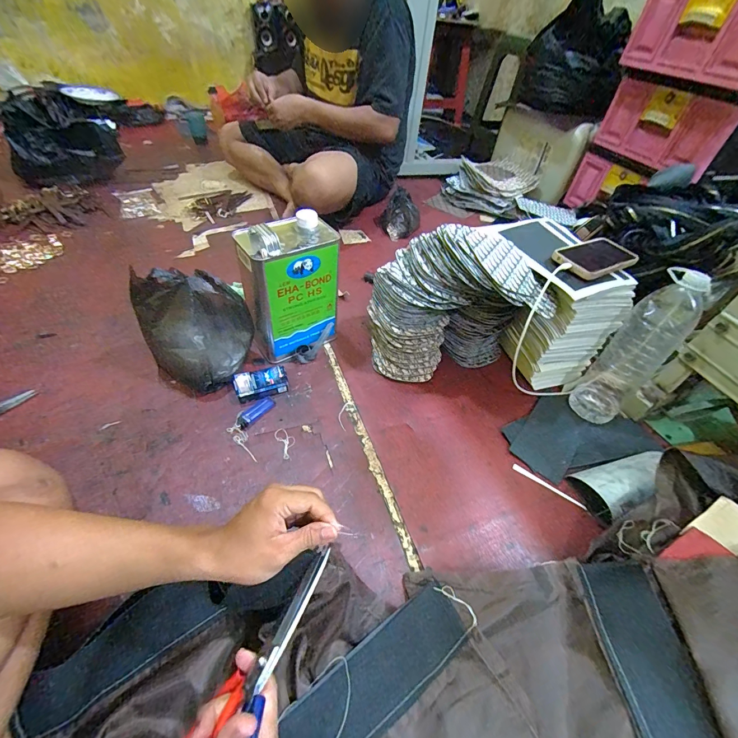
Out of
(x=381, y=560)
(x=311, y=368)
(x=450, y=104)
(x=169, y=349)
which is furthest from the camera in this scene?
(x=450, y=104)

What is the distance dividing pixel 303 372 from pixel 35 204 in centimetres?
124.4

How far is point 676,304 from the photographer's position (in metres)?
0.57

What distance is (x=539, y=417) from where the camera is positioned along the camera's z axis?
0.71m

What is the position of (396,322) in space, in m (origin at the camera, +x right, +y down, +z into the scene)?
(0.053, -0.091, 0.695)

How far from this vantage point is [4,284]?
3.096 feet

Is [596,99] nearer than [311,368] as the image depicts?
No

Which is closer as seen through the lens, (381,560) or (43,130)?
(381,560)

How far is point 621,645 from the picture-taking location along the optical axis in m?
0.43

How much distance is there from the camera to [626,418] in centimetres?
73.5

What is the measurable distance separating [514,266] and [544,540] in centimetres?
45.2

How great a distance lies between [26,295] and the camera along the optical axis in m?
0.92

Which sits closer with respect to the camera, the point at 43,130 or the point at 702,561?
the point at 702,561

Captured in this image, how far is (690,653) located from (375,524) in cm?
39.4

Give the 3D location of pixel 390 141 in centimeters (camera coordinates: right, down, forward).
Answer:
(7.2, -76.3, 120.3)

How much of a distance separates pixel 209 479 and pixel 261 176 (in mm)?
1265

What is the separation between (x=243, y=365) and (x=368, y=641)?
0.51 meters

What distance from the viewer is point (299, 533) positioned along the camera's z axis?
337mm

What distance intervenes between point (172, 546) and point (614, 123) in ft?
5.47

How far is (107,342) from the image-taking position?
0.80 metres

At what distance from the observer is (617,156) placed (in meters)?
1.23

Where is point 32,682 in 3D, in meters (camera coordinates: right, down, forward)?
(-0.335, 0.312, 0.356)

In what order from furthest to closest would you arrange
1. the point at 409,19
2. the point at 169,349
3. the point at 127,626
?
the point at 409,19 → the point at 169,349 → the point at 127,626
